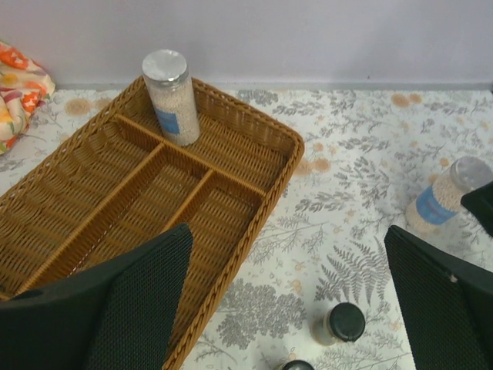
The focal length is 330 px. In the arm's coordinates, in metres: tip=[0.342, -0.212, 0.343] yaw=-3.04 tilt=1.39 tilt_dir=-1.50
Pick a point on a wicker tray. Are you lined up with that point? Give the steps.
Wicker tray: pixel (37, 233)
Where the gripper would land if lowered vertically: (244, 326)
Offset right in the picture ≈ -0.282 m
Offset up in the picture ≈ 0.105 m
Picture right, in the arm's axes = (cos(yaw), sin(yaw)) = (cos(-3.04), sin(-3.04)) = (-0.995, -0.101)
Picture up, in the arm's axes = (-sin(yaw), cos(yaw)) = (0.101, -0.995)
Move = offset right × picture right + offset up × picture up = -0.282 × (-0.995, -0.101) + 0.105 × (0.101, -0.995) = (0.291, -0.076) m
New position = tip + move = (0.342, -0.212) + (0.291, -0.076) = (0.633, -0.288) m
Length of the move = √(0.291² + (-0.076)²) = 0.301 m
Lined up (within 0.02 m)? 0.301 ≥ 0.02, so no
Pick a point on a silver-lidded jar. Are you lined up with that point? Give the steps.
Silver-lidded jar: pixel (166, 77)
Where the gripper would land if lowered vertically: (244, 326)
Offset right in the picture ≈ -0.127 m
Offset up in the picture ≈ 0.268 m
Picture right, in the arm's axes = (cos(yaw), sin(yaw)) = (cos(-3.04), sin(-3.04)) = (-0.995, -0.101)
Picture up, in the arm's axes = (-sin(yaw), cos(yaw)) = (0.101, -0.995)
Move = offset right × picture right + offset up × picture up = -0.127 × (-0.995, -0.101) + 0.268 × (0.101, -0.995) = (0.153, -0.254) m
New position = tip + move = (0.342, -0.212) + (0.153, -0.254) = (0.495, -0.466) m
Length of the move = √(0.153² + (-0.254)²) = 0.297 m
Lined up (within 0.02 m)? 0.297 ≥ 0.02, so no
